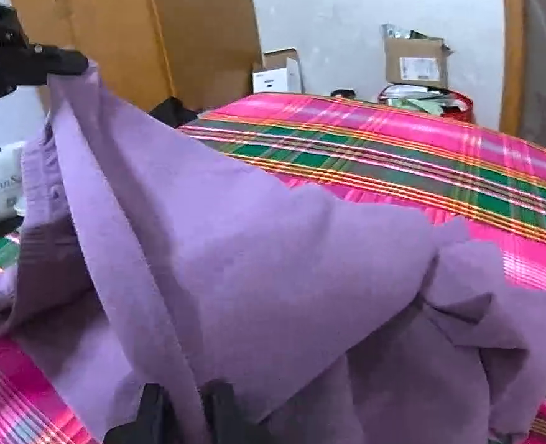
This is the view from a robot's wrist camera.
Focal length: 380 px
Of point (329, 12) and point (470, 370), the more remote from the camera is point (329, 12).
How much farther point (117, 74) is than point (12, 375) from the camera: 95 centimeters.
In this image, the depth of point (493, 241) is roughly 29 centimeters.
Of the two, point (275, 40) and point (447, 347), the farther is point (275, 40).
